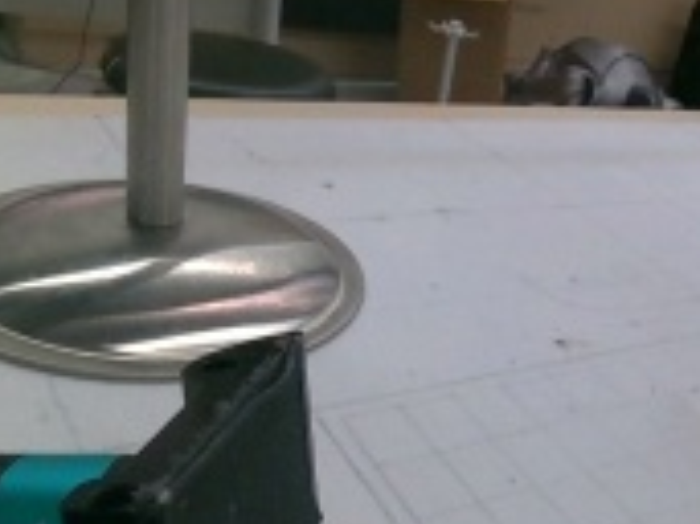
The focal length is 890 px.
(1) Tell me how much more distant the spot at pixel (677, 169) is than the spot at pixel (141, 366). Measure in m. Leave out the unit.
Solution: 0.260
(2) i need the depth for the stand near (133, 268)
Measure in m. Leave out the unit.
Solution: 0.319
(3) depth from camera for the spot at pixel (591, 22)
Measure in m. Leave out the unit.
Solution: 3.158
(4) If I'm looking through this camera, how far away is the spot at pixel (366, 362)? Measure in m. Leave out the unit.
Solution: 0.302
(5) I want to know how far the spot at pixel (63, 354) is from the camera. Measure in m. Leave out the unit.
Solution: 0.283
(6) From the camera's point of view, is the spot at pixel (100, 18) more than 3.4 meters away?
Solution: no
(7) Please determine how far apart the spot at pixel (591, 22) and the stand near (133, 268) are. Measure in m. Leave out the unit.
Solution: 3.110
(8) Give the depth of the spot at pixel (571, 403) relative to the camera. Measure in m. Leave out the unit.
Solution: 0.292
